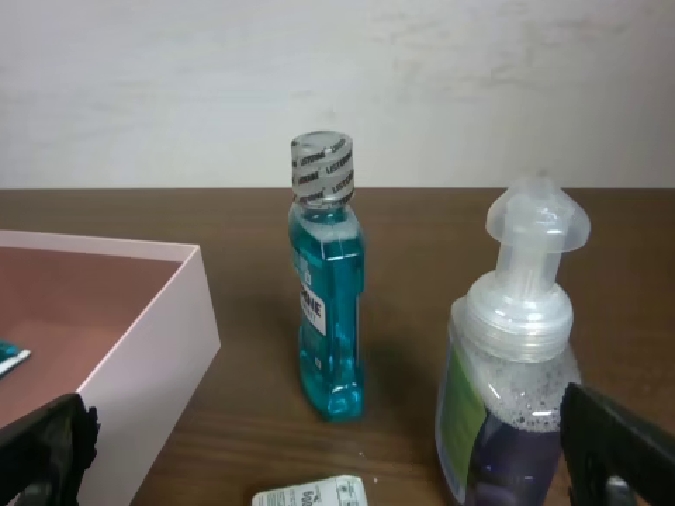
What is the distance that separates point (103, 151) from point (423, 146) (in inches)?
17.66

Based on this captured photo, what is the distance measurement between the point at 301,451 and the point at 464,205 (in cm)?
38.5

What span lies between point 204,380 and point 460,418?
0.633ft

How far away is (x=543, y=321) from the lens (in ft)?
0.587

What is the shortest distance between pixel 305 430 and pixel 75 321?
0.734 feet

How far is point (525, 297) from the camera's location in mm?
182

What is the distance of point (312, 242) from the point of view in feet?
0.760

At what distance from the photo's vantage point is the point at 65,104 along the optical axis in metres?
0.599

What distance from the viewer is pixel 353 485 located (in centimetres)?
22.5

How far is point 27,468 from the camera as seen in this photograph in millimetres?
72

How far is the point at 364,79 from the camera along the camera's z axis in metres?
0.555

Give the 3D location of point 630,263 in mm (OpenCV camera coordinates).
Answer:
(279, 10, 451)

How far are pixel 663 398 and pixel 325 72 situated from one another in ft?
1.504

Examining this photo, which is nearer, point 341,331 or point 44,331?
point 341,331

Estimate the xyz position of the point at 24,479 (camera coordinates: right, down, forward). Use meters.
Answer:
(-0.052, 0.038, 0.071)

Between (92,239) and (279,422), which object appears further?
(92,239)

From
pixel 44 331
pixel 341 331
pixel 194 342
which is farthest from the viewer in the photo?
pixel 44 331

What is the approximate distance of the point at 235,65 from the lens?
55.6cm

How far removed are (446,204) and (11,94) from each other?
60.7 centimetres

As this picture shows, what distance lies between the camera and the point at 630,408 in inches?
11.90

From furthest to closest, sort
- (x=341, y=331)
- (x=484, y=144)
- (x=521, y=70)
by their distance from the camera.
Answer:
(x=484, y=144) > (x=521, y=70) > (x=341, y=331)

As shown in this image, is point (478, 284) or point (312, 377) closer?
point (478, 284)

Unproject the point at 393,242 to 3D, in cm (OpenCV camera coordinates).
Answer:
(5.9, -1.1, 49.6)
